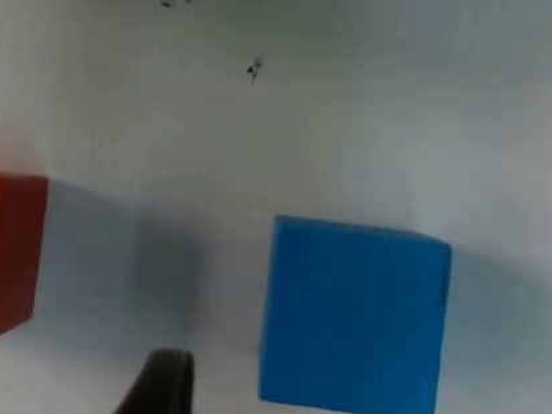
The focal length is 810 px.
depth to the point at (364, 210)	27.7 cm.
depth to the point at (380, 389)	22.8 cm.
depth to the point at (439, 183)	27.7 cm.
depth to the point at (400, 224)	27.7 cm.
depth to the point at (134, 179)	27.7 cm.
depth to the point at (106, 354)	27.8 cm.
